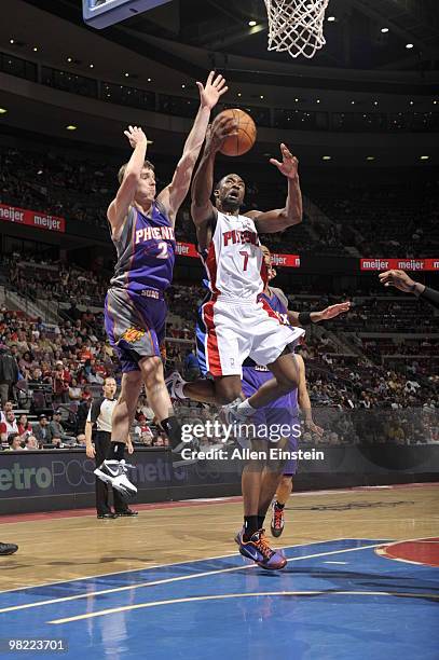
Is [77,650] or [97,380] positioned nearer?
[77,650]

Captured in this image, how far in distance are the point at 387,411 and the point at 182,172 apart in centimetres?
1198

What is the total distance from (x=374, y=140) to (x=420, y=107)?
2344 millimetres

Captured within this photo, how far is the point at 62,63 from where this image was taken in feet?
86.6

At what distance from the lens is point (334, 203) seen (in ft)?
114

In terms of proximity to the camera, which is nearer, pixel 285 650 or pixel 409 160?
pixel 285 650

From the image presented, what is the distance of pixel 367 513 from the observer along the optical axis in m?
10.9

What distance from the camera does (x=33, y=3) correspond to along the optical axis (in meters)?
22.5

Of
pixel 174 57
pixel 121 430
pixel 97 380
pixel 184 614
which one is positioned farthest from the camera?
pixel 174 57

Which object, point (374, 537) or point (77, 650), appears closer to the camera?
point (77, 650)

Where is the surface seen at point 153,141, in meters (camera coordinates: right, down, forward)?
(-2.24, -6.40, 28.81)

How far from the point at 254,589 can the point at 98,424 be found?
5.57 m

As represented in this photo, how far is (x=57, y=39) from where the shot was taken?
80.6ft

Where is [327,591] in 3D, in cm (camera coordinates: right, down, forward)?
(66, 161, 522)

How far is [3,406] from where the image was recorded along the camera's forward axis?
44.8ft

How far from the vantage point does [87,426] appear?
1070 centimetres

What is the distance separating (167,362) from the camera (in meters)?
21.0

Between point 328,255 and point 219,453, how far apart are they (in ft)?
64.2

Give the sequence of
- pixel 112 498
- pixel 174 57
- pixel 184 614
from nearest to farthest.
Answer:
pixel 184 614 → pixel 112 498 → pixel 174 57

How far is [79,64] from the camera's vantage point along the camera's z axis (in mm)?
26547

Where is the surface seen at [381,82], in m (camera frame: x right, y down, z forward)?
(5.79, -8.85, 30.30)

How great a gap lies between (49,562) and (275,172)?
89.7ft

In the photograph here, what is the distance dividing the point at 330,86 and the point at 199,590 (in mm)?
27192
